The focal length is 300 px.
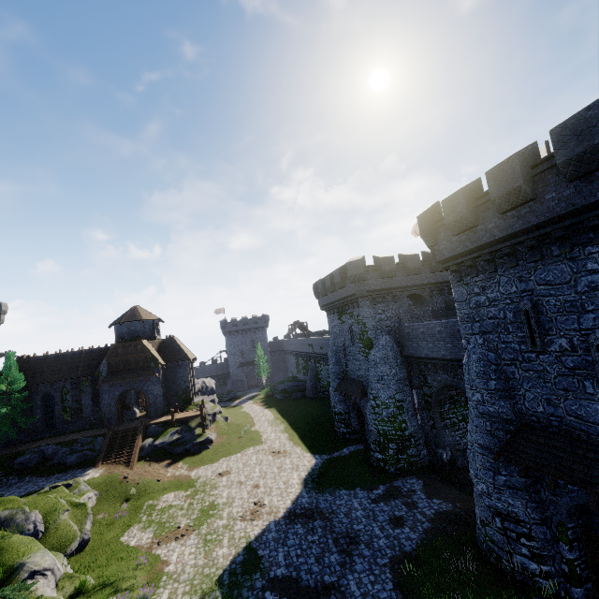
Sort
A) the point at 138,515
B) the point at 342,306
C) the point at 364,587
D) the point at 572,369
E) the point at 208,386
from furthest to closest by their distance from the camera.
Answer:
the point at 208,386 > the point at 342,306 > the point at 138,515 > the point at 364,587 > the point at 572,369

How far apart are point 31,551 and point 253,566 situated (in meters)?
10.3

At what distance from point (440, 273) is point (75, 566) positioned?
32754 millimetres

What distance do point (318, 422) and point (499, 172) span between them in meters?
33.1

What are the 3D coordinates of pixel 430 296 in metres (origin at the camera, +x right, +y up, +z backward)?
(12.05, 0.30, -27.45)

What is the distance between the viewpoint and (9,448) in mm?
30125

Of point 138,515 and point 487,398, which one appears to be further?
point 138,515

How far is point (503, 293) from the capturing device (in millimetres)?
13133

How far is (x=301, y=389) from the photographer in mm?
55438

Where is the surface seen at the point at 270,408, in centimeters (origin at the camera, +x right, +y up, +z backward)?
(-459, -1754, -4819)

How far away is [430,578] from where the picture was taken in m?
13.4

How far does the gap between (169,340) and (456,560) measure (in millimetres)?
36380

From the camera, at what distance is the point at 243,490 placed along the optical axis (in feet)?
75.0

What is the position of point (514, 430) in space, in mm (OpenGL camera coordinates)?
(9430, -5732, -13148)

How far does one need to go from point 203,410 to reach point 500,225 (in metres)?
33.6

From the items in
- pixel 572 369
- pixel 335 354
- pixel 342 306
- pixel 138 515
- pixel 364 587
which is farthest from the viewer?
pixel 335 354

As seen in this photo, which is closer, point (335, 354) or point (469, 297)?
point (469, 297)

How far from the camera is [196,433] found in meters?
32.8

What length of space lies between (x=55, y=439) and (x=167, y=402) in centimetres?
1098

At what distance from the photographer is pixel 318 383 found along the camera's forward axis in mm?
51625

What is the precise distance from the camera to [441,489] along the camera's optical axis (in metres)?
20.2

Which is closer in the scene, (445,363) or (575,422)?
(575,422)

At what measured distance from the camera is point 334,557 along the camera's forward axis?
1536 cm
